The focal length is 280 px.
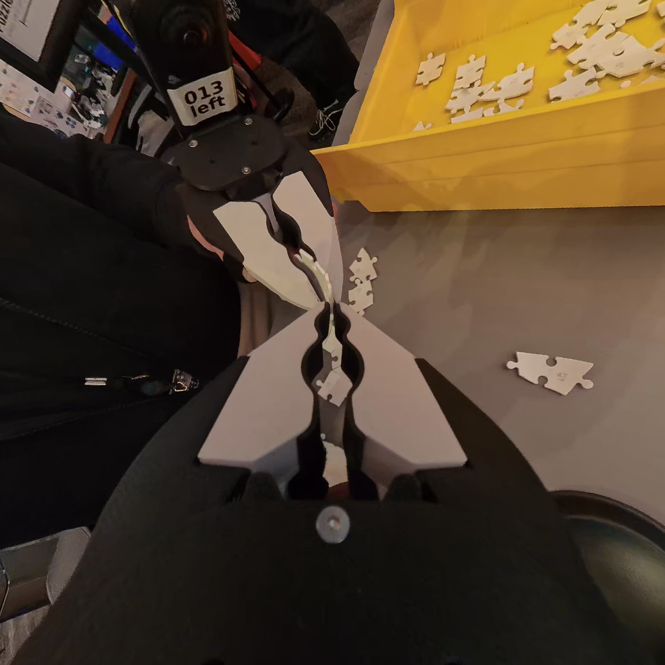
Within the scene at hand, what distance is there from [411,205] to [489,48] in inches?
6.81

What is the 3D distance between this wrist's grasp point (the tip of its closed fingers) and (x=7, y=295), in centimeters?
26.9

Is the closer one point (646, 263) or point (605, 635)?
point (605, 635)

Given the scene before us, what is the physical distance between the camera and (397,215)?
11.28 inches

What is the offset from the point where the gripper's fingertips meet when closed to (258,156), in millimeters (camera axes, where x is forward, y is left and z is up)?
(30, 49, 101)

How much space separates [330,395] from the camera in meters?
0.277

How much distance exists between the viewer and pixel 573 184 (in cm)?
17.8

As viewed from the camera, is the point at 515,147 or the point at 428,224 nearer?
the point at 515,147

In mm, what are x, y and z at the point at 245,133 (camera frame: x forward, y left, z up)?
(188, 59, 134)

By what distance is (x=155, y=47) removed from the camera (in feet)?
0.429

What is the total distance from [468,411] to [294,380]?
50 mm

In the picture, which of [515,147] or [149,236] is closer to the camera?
[515,147]

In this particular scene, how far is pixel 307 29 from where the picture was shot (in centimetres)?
102.8

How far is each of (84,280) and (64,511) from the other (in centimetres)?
21.3

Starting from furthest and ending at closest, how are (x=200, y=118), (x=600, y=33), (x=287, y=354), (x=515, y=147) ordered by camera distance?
(x=600, y=33)
(x=200, y=118)
(x=515, y=147)
(x=287, y=354)

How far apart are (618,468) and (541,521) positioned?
0.170 metres

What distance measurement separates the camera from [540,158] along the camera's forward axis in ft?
0.536

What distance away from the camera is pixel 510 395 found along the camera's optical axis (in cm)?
19.8

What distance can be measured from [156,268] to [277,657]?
358 mm

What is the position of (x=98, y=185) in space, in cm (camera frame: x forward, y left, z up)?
(32.1, 26.8, 16.9)

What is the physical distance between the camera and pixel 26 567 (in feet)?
5.304

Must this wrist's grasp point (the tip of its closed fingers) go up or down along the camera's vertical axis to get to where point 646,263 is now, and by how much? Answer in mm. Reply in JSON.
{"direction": "up", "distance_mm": 29}

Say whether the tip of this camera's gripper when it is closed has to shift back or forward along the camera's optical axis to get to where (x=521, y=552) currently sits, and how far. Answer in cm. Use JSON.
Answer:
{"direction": "back", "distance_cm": 10.3}

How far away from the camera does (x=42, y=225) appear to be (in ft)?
0.822

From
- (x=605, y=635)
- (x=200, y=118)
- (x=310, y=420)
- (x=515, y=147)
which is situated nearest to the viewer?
(x=605, y=635)

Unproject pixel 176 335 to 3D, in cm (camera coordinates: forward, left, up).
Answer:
(31.2, 17.4, -0.3)

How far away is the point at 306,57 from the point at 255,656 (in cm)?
155.5
